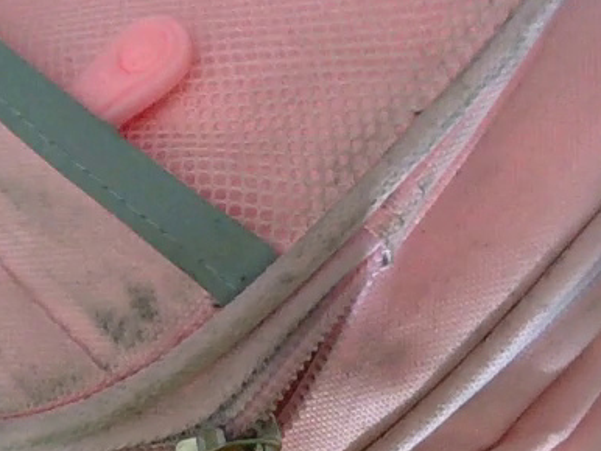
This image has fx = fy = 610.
[INFO] distance from camera to pixel column 47, row 150 (centimetres): 10.2
[INFO] pixel column 383, row 363 distance from lens (centimetres): 11.3
[INFO] range pixel column 447, row 114 to pixel column 530, row 307 (centimetres): 4.7
[INFO] pixel column 47, row 150 to pixel column 383, row 363 straight line (centimetres): 7.1
